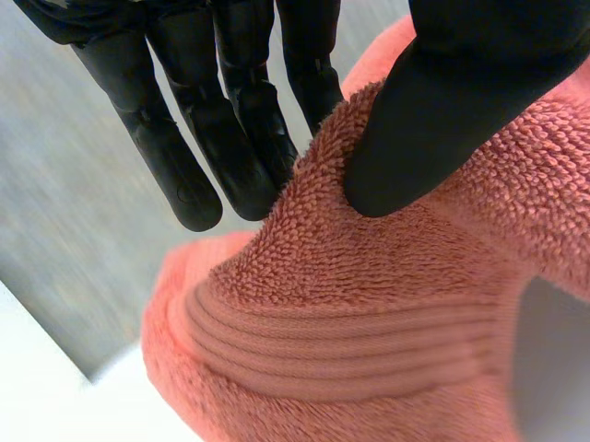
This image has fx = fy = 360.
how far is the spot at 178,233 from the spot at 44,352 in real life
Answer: 25.3 cm.
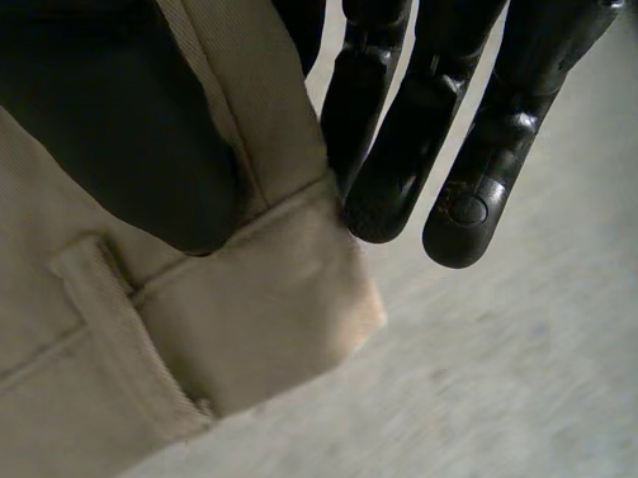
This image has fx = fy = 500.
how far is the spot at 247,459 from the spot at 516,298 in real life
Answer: 49.8 cm.
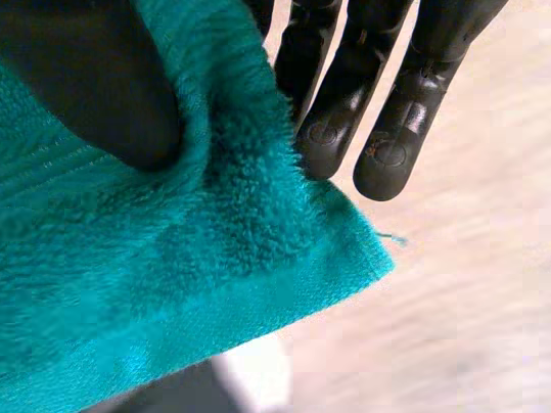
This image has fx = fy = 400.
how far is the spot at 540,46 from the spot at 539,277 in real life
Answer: 29.0 cm.
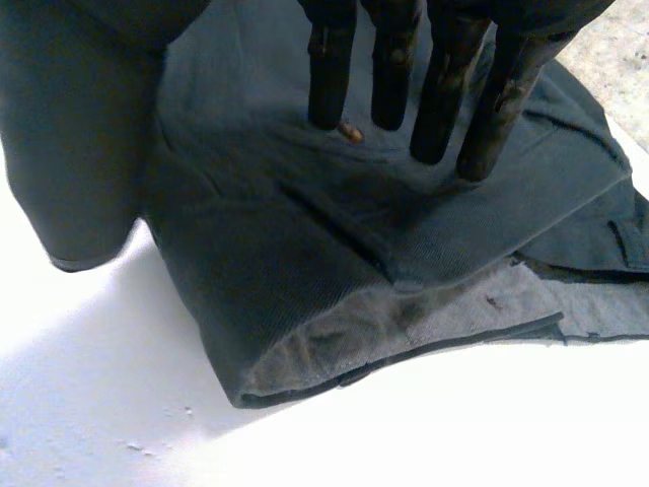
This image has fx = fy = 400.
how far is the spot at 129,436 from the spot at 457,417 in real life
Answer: 12.4 cm.
